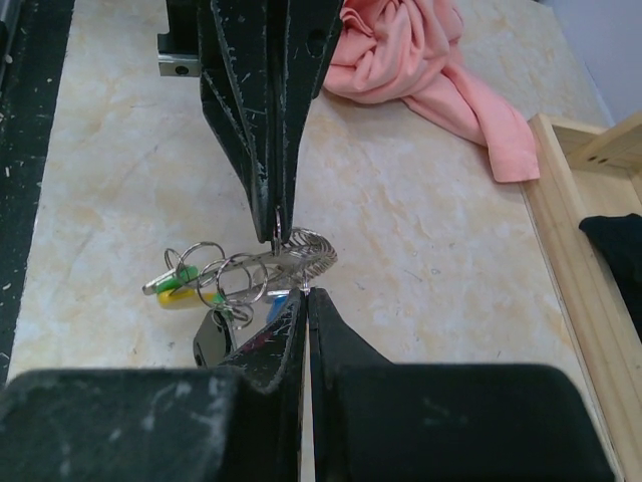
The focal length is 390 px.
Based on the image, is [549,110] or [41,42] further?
[549,110]

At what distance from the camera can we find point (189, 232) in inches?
11.28

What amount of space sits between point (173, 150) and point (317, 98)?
0.508 feet

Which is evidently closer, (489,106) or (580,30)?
(489,106)

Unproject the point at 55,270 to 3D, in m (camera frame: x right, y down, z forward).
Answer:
(-0.167, 0.017, 0.245)

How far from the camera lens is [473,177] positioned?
429 mm

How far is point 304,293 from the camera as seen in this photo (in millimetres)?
141

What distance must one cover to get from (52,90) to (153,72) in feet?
0.25

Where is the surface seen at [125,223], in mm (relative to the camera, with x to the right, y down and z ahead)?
(-136, -15, 272)

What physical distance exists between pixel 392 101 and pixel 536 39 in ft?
1.21

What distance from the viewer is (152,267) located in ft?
0.88

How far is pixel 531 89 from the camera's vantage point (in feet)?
1.81

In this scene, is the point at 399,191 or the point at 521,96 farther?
the point at 521,96

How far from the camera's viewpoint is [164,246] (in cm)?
27.6

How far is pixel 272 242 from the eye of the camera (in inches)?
6.65

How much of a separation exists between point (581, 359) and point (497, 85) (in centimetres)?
35.6

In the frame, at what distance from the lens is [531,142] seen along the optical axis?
1.390 feet

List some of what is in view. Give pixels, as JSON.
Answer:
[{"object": "black key", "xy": [213, 342]}]
